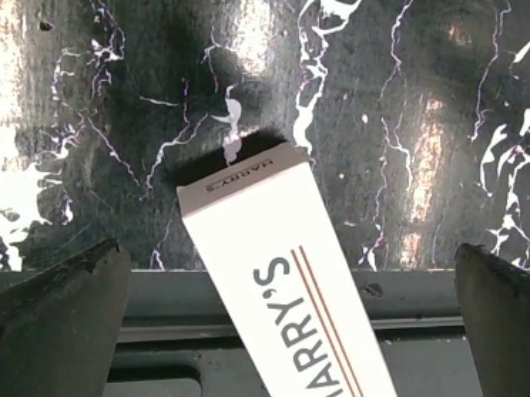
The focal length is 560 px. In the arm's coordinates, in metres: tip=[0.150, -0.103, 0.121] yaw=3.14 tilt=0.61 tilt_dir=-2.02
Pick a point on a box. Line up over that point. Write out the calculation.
Box: pixel (258, 222)
Where the gripper would land: (225, 149)
Gap right in the image ≈ 0.007 m
Gap up in the image ≈ -0.023 m
Image right, in the arm's axes = (cos(yaw), sin(yaw)) = (cos(3.14), sin(3.14)) = (-1.000, 0.002)
Image up, in the arm's axes = (-sin(yaw), cos(yaw)) = (-0.002, -1.000)
Move = gap right × image right + gap up × image up = 0.007 × (-1.000, 0.002) + (-0.023) × (-0.002, -1.000) = (-0.007, 0.023) m
Goal = tip + move = (0.150, -0.103) + (-0.007, 0.023) = (0.143, -0.080) m
Length of the move = √((-0.007)² + 0.023²) = 0.024 m
Lined up before moving (within 0.02 m)? 0.024 ≥ 0.02, so no
